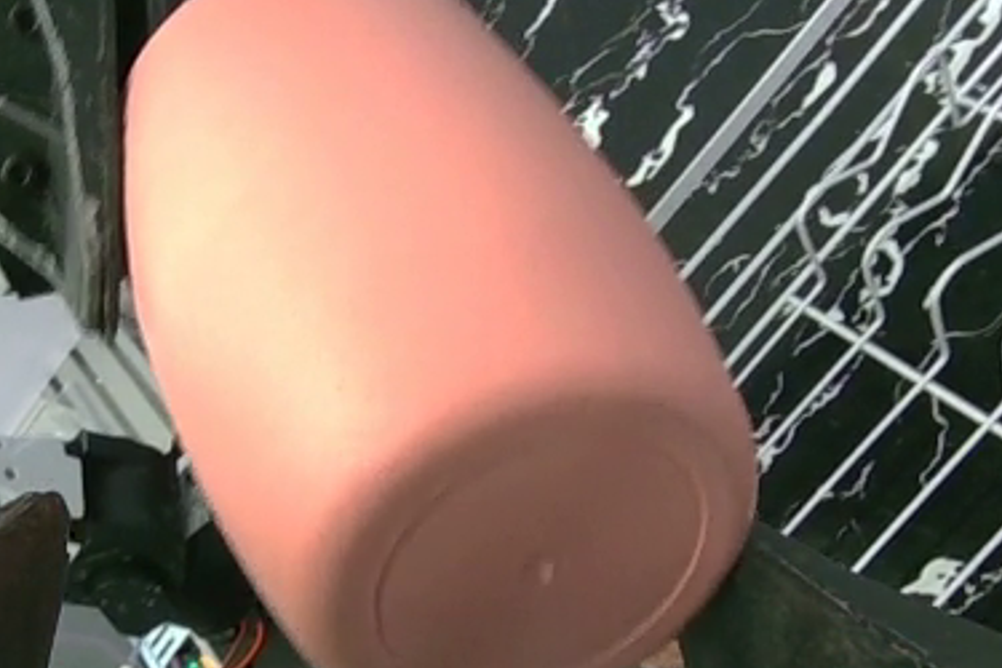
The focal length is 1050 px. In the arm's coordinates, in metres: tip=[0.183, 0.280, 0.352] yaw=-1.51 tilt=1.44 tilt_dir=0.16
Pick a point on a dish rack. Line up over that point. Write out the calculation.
Dish rack: at (941, 236)
Spot straight below the gripper: (361, 518)
Error right in the picture ≈ 0.064 m
Error up in the picture ≈ 0.225 m
Picture right, in the arm's axes = (cos(yaw), sin(yaw)) = (cos(-1.51), sin(-1.51)) = (0.061, -0.998)
Picture up, in the arm's axes = (-sin(yaw), cos(yaw)) = (0.998, 0.061)
Move = error right × picture right + error up × picture up = 0.064 × (0.061, -0.998) + 0.225 × (0.998, 0.061) = (0.228, -0.050) m
Target = tip + move = (0.183, 0.280) + (0.228, -0.050) = (0.411, 0.230) m
Length of the move = √(0.228² + (-0.050)²) = 0.233 m
Lined up to begin with (within 0.02 m)? 0.233 ≥ 0.02, so no
